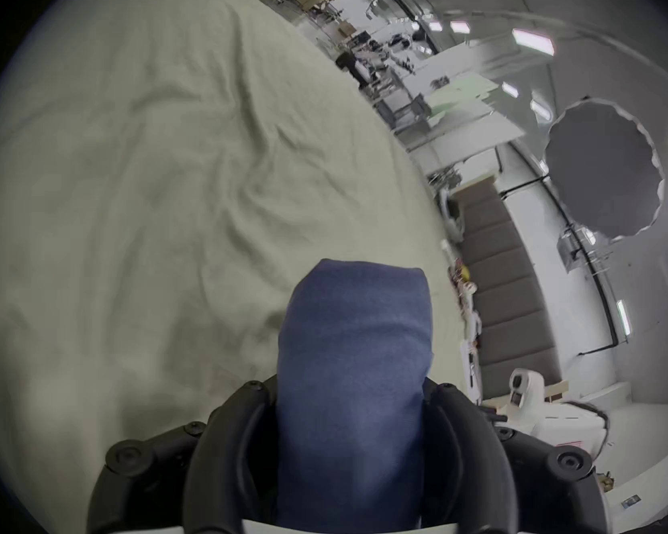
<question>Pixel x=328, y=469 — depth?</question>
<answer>6.1cm.</answer>
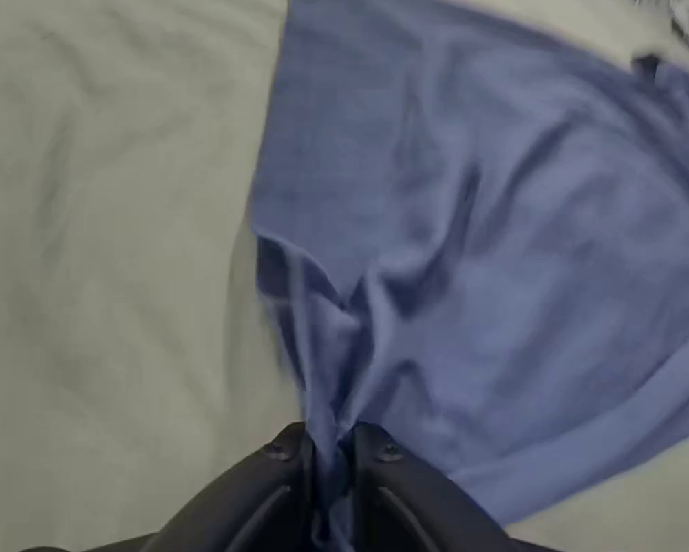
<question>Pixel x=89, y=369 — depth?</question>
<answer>14.0cm.</answer>
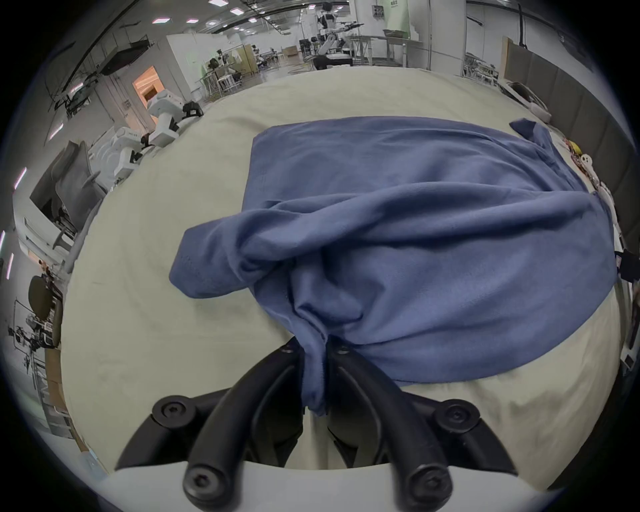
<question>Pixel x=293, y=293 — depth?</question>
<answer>10.5cm.</answer>
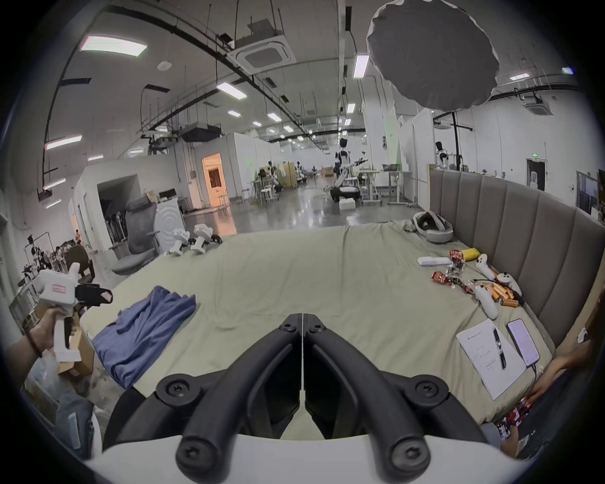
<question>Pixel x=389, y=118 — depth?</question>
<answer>328.3cm.</answer>
